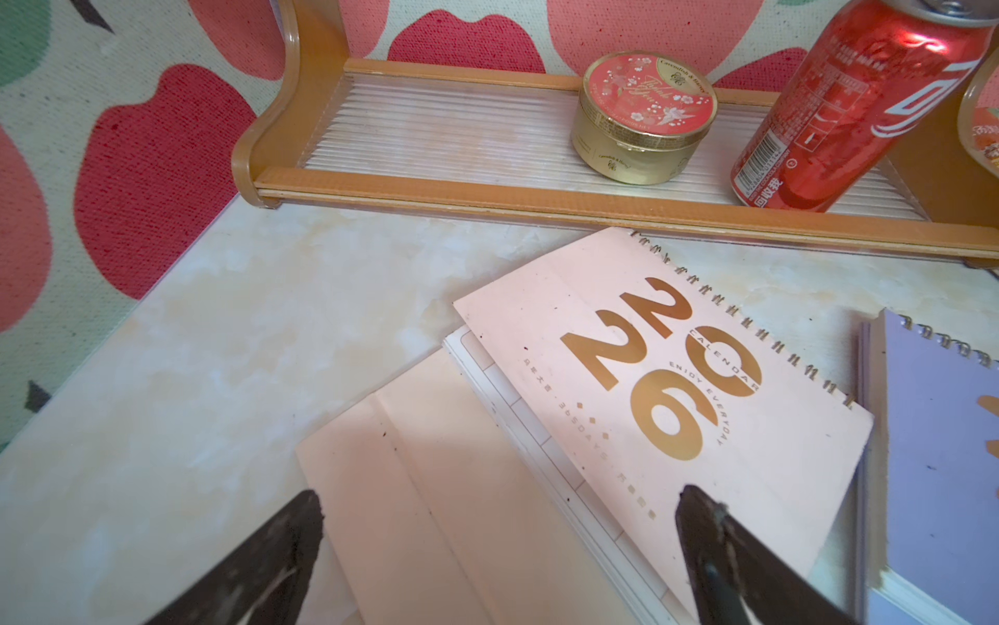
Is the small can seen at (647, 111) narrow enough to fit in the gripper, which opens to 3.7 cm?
no

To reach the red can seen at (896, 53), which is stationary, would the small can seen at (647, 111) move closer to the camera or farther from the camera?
closer

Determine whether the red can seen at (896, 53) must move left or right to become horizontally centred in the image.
left

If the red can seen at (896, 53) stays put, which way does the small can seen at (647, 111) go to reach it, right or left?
right

